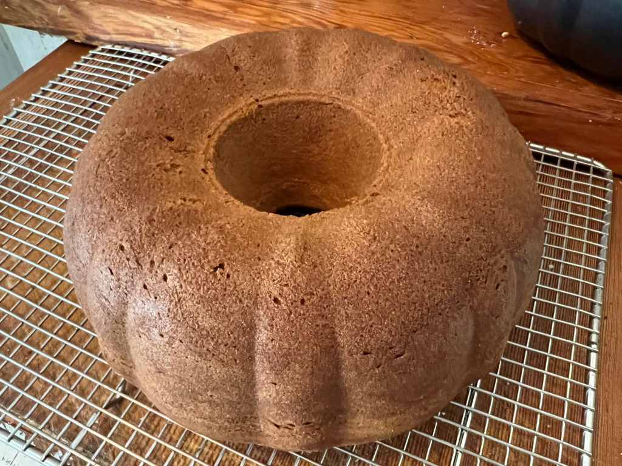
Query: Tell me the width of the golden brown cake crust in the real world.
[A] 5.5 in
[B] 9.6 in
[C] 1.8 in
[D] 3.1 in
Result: B
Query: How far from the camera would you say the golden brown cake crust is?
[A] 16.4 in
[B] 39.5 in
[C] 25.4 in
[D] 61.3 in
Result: A
